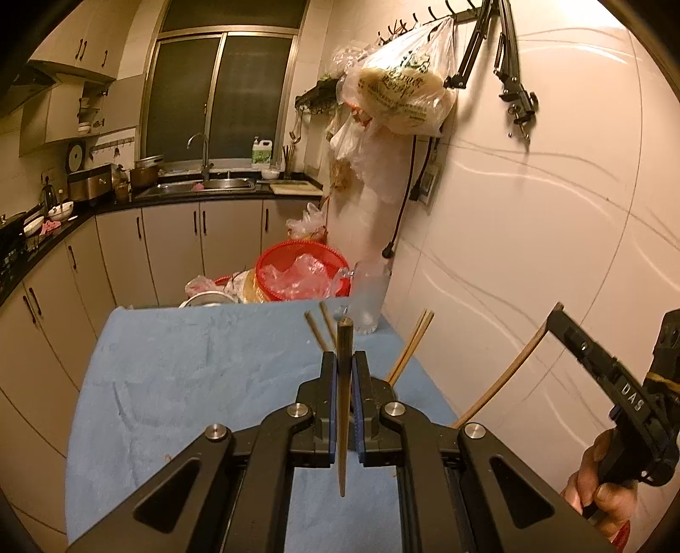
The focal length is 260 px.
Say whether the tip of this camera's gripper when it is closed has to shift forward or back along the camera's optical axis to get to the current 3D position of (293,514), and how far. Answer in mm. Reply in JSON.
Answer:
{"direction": "forward", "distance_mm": 112}

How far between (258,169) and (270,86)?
70.3 cm

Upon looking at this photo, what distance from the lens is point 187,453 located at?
0.182 feet

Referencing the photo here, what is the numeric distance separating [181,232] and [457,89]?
1465 millimetres

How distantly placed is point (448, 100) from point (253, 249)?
4.320 ft

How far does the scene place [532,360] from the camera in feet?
1.20

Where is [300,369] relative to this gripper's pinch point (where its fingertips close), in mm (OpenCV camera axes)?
(-73, 110, 338)

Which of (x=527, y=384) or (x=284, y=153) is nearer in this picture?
(x=527, y=384)

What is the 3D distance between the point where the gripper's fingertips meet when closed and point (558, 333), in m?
0.17

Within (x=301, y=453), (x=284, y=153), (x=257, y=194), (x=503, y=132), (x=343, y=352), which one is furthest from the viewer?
(x=284, y=153)

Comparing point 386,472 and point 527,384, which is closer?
point 386,472

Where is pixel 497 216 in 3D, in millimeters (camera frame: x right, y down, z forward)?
(311, -148, 430)

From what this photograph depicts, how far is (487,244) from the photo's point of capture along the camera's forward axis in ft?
1.52

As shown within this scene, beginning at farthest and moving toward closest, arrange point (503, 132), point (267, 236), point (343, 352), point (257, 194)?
point (267, 236)
point (257, 194)
point (503, 132)
point (343, 352)

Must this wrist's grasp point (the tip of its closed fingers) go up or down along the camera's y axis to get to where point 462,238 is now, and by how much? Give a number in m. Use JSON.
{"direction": "up", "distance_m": 0.154}

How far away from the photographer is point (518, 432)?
1.211 ft

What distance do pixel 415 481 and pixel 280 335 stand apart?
0.51m

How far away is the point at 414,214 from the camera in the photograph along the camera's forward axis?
684mm

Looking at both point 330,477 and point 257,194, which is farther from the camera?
point 257,194

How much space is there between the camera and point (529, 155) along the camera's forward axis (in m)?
0.33

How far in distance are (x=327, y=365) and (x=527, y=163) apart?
1.609ft

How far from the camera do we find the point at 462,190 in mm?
508

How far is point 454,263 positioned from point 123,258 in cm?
172.6

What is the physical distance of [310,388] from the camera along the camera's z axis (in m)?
0.10

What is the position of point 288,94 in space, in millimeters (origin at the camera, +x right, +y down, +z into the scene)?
(-368, -1435, 1469)

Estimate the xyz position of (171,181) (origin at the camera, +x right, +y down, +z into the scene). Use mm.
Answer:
(-1215, -803, 1480)

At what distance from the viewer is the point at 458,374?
0.55m
